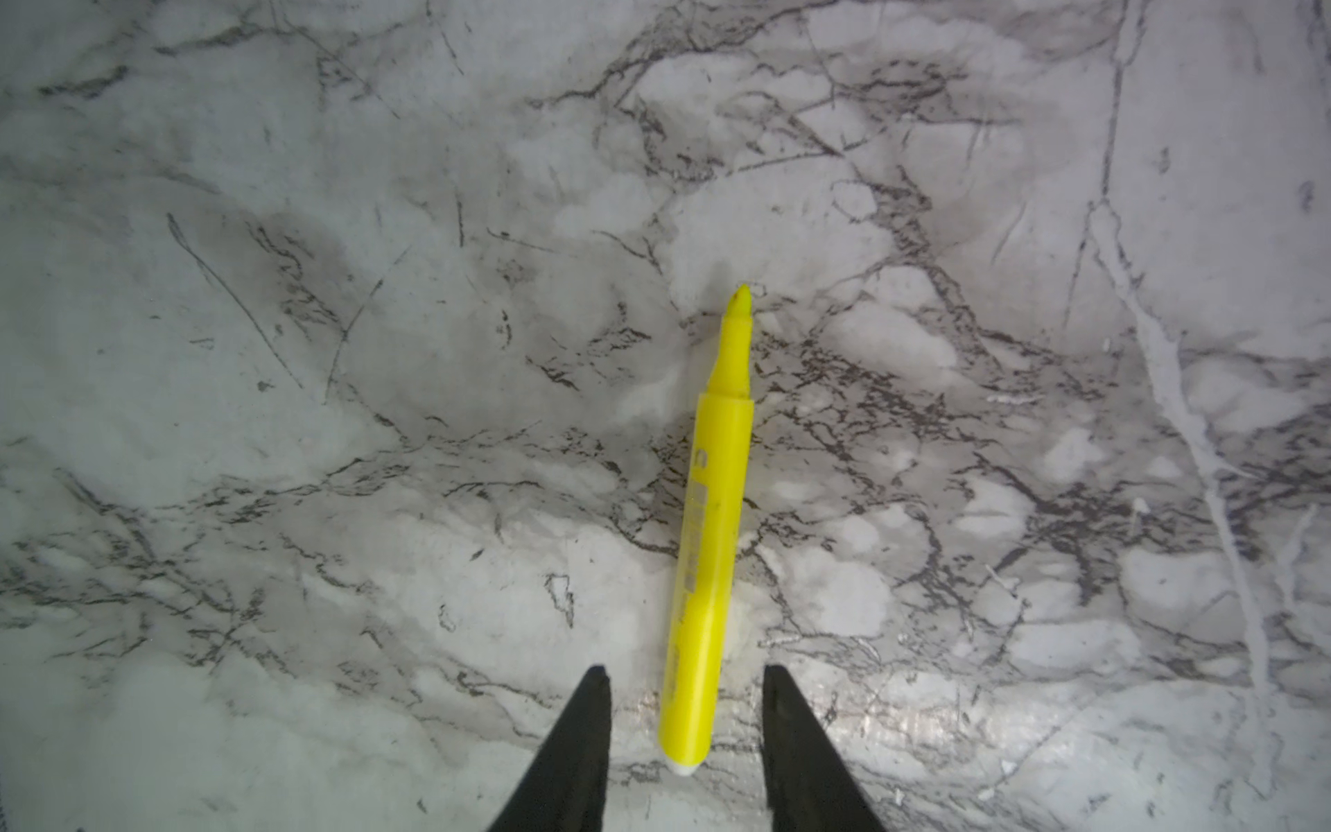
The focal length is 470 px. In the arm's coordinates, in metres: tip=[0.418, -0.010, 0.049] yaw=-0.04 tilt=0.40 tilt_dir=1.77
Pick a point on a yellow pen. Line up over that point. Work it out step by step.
Yellow pen: at (708, 549)
Spot straight below the gripper: (691, 623)
Error right in the picture ≈ 0.004 m
Error up in the picture ≈ 0.018 m
Picture right, in the arm's axes = (cos(yaw), sin(yaw)) = (cos(-0.04), sin(-0.04)) = (0.999, -0.040)
Picture up, in the arm's axes = (-sin(yaw), cos(yaw)) = (0.040, 0.999)
Move = error right × picture right + error up × picture up = 0.004 × (0.999, -0.040) + 0.018 × (0.040, 0.999) = (0.005, 0.018) m
Goal = tip + move = (0.418, -0.010) + (0.005, 0.018) = (0.423, 0.008) m
Length of the move = √(0.005² + 0.018²) = 0.019 m
Lined up already (within 0.02 m)? 0.019 < 0.02, so yes
